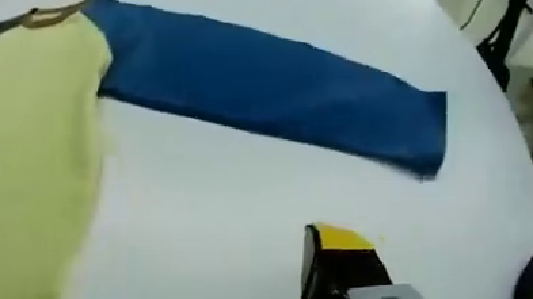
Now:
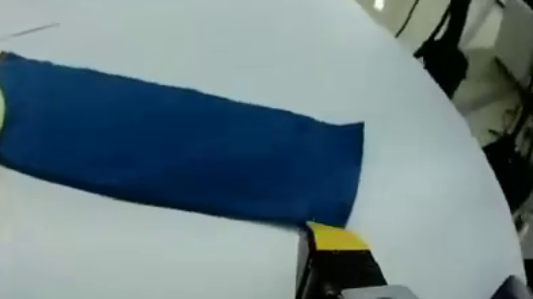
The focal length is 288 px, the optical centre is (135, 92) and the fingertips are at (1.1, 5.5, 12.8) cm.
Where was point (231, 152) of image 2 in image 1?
[348, 100]
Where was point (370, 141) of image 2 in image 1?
[452, 110]
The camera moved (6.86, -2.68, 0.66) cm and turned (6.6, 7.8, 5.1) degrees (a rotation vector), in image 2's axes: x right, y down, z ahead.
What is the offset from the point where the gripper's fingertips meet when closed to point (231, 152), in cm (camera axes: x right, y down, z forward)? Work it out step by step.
Match in image 1: (348, 100)
Lens distortion: too large to triangulate
Estimated depth ≈ 18.1 cm
Right of the camera ≈ 6.3 cm
Down from the camera ≈ 4.0 cm
Offset = (right, down, depth) - fingertips = (6.3, 4.0, 18.1) - (1.1, 5.5, 12.8) = (5.2, -1.5, 5.3) cm
Is that point where the fingertips would close? no
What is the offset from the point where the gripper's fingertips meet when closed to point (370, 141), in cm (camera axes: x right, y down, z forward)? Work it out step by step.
Match in image 1: (452, 110)
Lens distortion: too large to triangulate
Estimated depth ≈ 15.3 cm
Right of the camera ≈ 16.8 cm
Down from the camera ≈ 3.5 cm
Offset = (right, down, depth) - fingertips = (16.8, 3.5, 15.3) - (1.1, 5.5, 12.8) = (15.7, -2.0, 2.5) cm
Is that point where the fingertips would close? no
